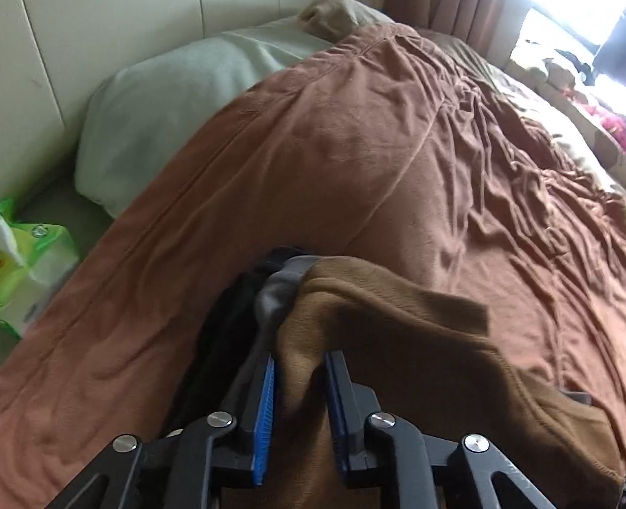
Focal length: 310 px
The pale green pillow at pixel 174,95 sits 23 cm from the camera.
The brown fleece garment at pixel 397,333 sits 13 cm from the camera.
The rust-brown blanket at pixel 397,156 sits 25 cm from the camera.
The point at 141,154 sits 23 cm from the camera.
